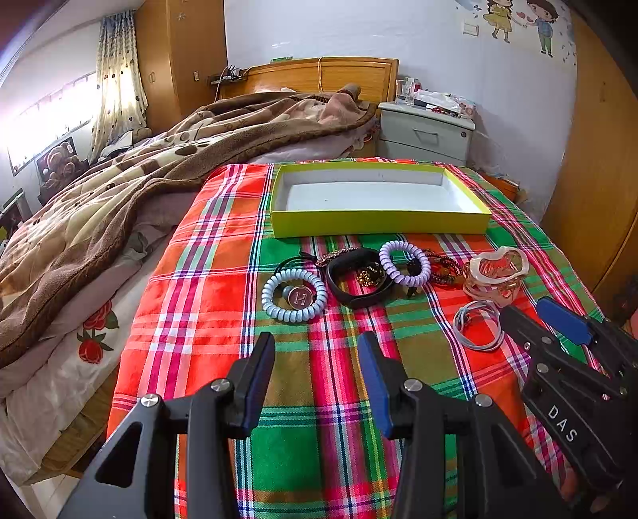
nearer the camera, point (405, 206) or point (197, 368): point (197, 368)
depth to point (473, 176): 42.2 cm
point (132, 201) distance to camera: 36.8 cm
